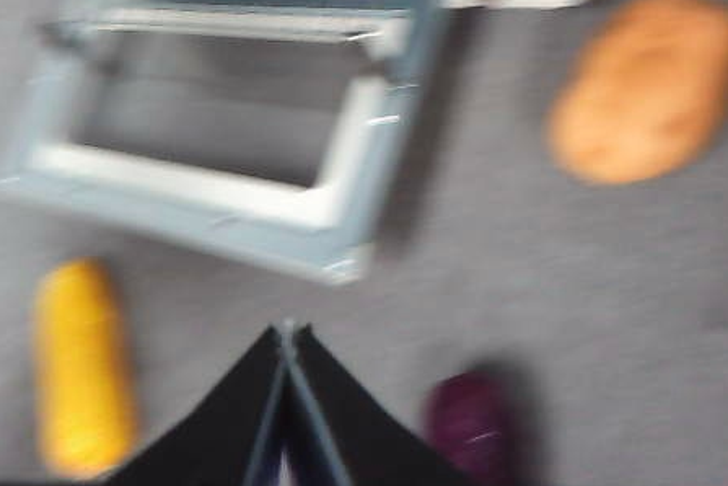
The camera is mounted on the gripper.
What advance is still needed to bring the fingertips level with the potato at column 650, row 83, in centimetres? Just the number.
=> 19.0
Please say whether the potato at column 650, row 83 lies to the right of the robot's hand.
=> Yes
